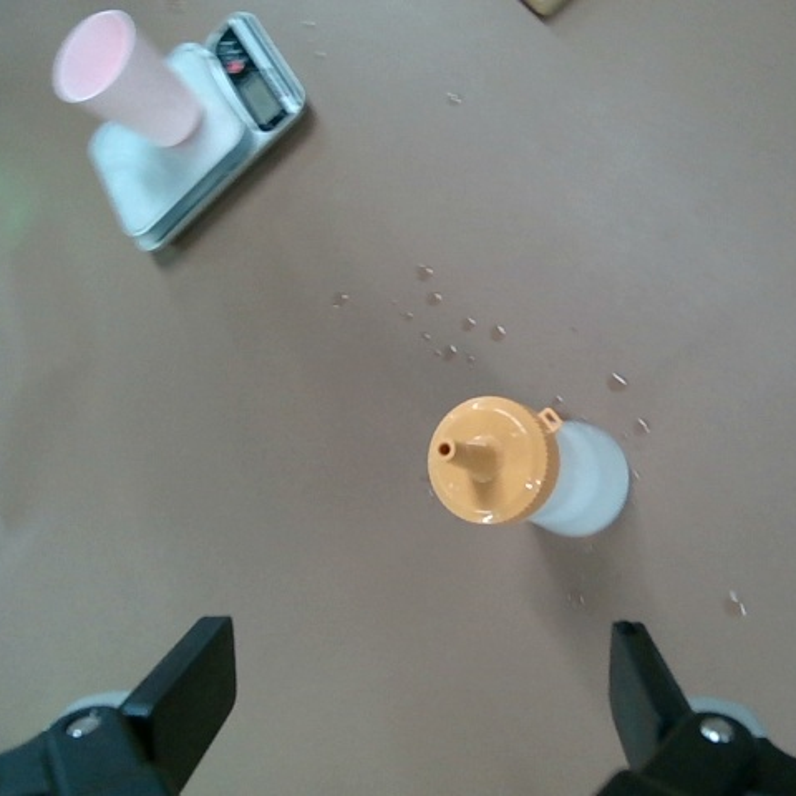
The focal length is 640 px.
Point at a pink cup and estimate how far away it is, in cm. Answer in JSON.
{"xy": [126, 73], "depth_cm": 47.9}
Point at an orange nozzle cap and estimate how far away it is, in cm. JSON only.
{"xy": [493, 458], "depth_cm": 25.6}
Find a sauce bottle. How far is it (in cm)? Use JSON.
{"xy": [582, 483], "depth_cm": 31.1}
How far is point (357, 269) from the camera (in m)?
0.507
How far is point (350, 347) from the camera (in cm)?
49.5
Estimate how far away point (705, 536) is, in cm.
37.3
